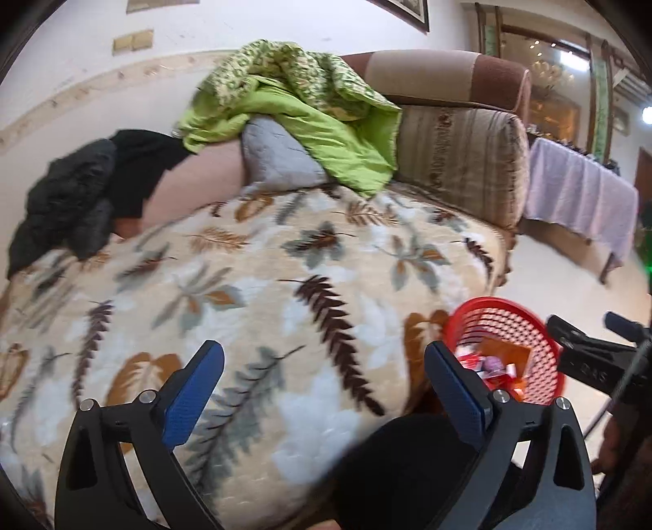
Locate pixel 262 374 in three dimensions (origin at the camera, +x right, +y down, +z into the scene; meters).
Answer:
(-0.067, 0.110, 0.248)

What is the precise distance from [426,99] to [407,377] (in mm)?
818

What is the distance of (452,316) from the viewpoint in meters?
0.30

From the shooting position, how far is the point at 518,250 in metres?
1.28

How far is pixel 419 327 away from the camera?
0.31 meters

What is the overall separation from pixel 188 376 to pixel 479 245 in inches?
22.59

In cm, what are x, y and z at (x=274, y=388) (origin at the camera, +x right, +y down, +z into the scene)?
(-5.2, 12.1, 23.6)

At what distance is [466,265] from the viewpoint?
0.43m

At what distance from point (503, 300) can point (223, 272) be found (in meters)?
0.46

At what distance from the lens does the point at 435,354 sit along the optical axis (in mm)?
98

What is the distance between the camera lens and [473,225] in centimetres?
54.9

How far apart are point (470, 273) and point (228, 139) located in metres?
0.80

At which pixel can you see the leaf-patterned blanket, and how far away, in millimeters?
(245, 285), 378 millimeters

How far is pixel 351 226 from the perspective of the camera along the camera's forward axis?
54.0 centimetres

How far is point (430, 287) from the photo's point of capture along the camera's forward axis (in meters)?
0.37

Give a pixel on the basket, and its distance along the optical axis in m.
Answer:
(509, 322), 0.323 m

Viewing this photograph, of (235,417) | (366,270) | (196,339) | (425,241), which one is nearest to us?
(235,417)

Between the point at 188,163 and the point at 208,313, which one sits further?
the point at 188,163

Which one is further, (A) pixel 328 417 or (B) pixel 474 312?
(B) pixel 474 312
